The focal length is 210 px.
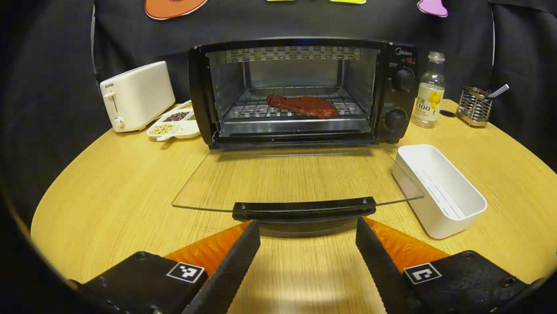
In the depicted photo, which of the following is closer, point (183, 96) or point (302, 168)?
point (302, 168)

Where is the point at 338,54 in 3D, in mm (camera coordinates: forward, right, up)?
(237, 77, 154)

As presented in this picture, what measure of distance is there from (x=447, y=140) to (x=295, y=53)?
0.342m

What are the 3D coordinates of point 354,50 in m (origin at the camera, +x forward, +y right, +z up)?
(0.229, 0.097, 0.159)

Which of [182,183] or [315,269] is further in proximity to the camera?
[182,183]

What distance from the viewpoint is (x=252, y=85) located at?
18.56 inches

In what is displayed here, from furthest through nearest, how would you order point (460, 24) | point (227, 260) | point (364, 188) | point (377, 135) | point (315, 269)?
point (460, 24) → point (377, 135) → point (364, 188) → point (315, 269) → point (227, 260)

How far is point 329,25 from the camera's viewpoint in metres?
0.493

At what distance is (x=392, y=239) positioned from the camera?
10.4cm

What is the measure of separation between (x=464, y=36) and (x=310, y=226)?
3.053 feet

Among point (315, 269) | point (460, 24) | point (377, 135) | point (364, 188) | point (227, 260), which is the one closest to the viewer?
point (227, 260)

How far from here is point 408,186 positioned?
0.204m

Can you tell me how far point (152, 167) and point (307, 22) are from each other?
58.6cm

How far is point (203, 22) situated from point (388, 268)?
0.728 metres

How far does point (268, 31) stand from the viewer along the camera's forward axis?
1.687ft

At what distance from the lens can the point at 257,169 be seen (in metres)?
0.303

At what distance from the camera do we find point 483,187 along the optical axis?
7.76 inches

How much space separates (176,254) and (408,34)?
0.799 meters

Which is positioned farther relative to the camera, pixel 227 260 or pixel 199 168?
pixel 199 168

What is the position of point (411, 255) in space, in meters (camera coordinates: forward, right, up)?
(0.083, 0.067, -0.063)

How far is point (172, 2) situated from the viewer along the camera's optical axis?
430 millimetres

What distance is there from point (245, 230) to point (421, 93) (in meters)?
0.409

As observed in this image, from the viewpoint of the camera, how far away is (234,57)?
253mm
